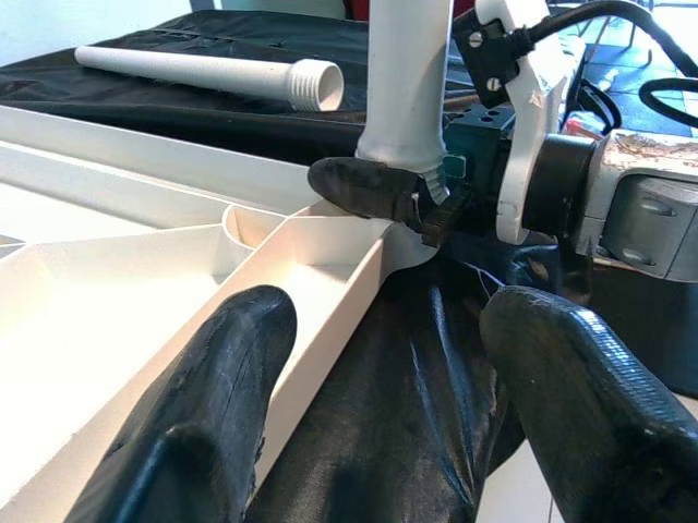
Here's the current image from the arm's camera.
Camera distance of pixel column 286, row 246 in centimeters? Roughly 23.0 cm.
Who's closer to the camera, pixel column 321, row 404 or pixel column 302, row 201? Pixel column 321, row 404.
How far is pixel column 442, row 219 from pixel column 286, row 246 in centimeters? Roughly 8.1 cm.
At what distance from the camera does pixel column 10, row 49 appear in centimeters? Roughly 59.4 cm.
